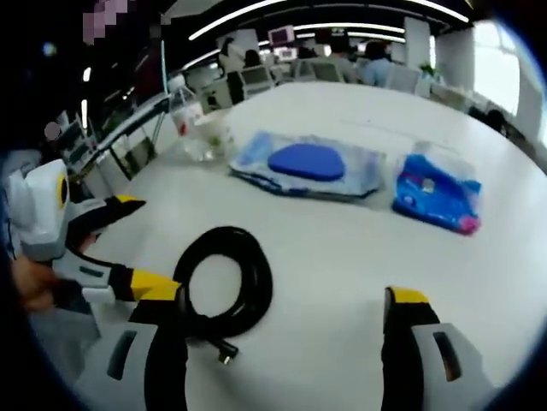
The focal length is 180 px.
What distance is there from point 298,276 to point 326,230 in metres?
0.054

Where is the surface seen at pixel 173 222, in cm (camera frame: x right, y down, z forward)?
(-15.3, 1.8, 22.2)

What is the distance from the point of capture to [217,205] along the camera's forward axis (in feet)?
0.749

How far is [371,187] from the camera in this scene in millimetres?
179

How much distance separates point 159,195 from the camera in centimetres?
27.6

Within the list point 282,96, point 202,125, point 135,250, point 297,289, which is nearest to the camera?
point 297,289

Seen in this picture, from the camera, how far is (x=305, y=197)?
0.698 ft

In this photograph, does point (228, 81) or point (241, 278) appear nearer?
point (241, 278)

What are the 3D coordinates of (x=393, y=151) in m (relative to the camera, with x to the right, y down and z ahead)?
(0.189, -0.097, 0.255)

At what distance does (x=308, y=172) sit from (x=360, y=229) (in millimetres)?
97

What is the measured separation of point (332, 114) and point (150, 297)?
1.554ft

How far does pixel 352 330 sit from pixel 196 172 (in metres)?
0.328

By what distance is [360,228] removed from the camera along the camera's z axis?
0.563 feet

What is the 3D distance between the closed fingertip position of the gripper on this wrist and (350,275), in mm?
50

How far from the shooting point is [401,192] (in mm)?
176

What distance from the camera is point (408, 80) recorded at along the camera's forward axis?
3.732 ft

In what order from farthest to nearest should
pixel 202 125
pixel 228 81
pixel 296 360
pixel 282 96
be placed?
pixel 228 81, pixel 282 96, pixel 202 125, pixel 296 360

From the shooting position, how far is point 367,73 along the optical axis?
1.321 metres

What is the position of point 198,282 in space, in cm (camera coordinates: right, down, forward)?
(-8.3, 7.3, 15.7)

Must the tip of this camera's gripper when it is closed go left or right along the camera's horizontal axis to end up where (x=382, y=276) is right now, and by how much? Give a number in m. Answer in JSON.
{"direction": "right", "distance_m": 0.077}

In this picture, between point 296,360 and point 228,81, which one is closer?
point 296,360

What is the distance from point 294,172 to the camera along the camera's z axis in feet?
0.760

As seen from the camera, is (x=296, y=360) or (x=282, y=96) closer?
(x=296, y=360)

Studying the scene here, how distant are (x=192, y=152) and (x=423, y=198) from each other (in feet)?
1.261

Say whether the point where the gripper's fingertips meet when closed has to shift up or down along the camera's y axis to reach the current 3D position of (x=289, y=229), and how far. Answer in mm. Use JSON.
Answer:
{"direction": "up", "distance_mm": 35}

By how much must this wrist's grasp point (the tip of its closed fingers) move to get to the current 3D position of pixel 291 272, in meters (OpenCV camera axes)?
(-0.002, 0.000, 0.025)

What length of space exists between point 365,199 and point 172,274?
236mm
